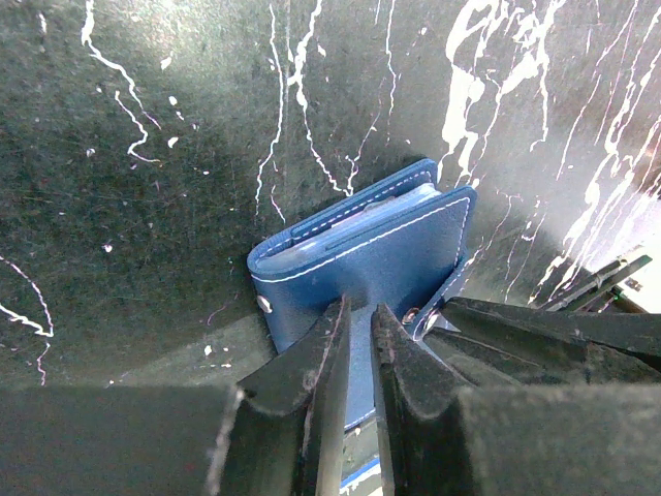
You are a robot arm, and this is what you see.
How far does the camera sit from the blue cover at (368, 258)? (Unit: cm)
13.8 centimetres

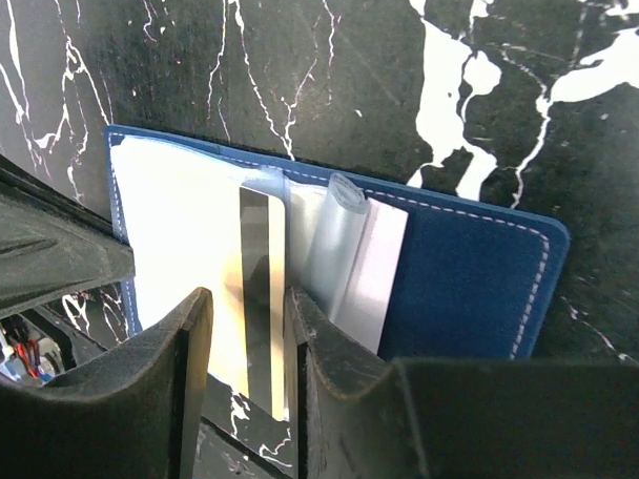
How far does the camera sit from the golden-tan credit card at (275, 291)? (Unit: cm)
15.0 centimetres

